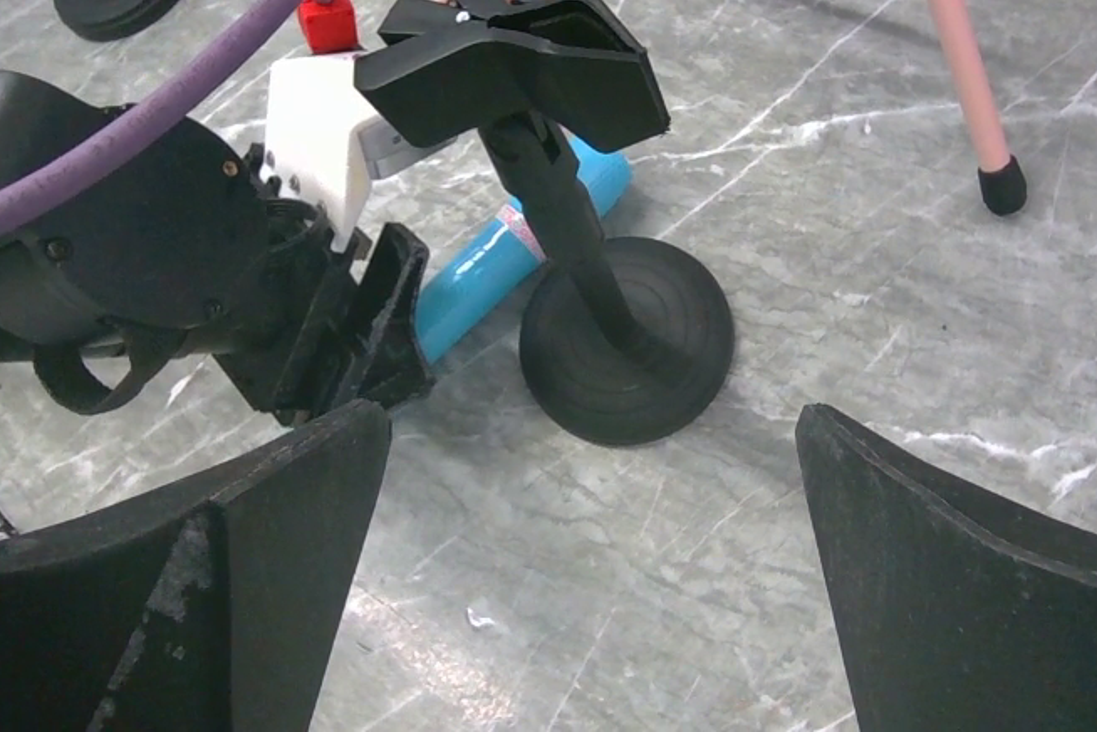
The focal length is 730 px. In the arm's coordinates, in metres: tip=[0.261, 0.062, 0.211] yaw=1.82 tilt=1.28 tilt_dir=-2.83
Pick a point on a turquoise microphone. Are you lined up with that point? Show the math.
Turquoise microphone: pixel (480, 286)
Spot straight below the gripper: (696, 539)
Gap right in the image ≈ -0.101 m
Gap up in the image ≈ 0.121 m
Image right, in the arm's axes = (cos(yaw), sin(yaw)) = (cos(1.82), sin(1.82)) = (-0.247, 0.969)
Image up, in the arm's axes = (-sin(yaw), cos(yaw)) = (-0.969, -0.247)
Move = gap right × image right + gap up × image up = -0.101 × (-0.247, 0.969) + 0.121 × (-0.969, -0.247) = (-0.092, -0.128) m
New position = tip + move = (0.261, 0.062) + (-0.092, -0.128) = (0.169, -0.066) m
Distance to move = √((-0.092)² + (-0.128)²) = 0.158 m
Lined up (within 0.02 m)? 0.158 ≥ 0.02, so no
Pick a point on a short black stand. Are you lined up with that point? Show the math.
Short black stand: pixel (631, 338)
Spot straight below the gripper: (696, 539)
Gap right in the image ≈ -0.027 m
Gap up in the image ≈ 0.093 m
Image right, in the arm's axes = (cos(yaw), sin(yaw)) = (cos(1.82), sin(1.82)) = (-0.247, 0.969)
Image up, in the arm's axes = (-sin(yaw), cos(yaw)) = (-0.969, -0.247)
Move = gap right × image right + gap up × image up = -0.027 × (-0.247, 0.969) + 0.093 × (-0.969, -0.247) = (-0.083, -0.049) m
New position = tip + move = (0.261, 0.062) + (-0.083, -0.049) = (0.178, 0.013) m
Distance to move = √((-0.083)² + (-0.049)²) = 0.096 m
Lined up (within 0.02 m)? 0.096 ≥ 0.02, so no
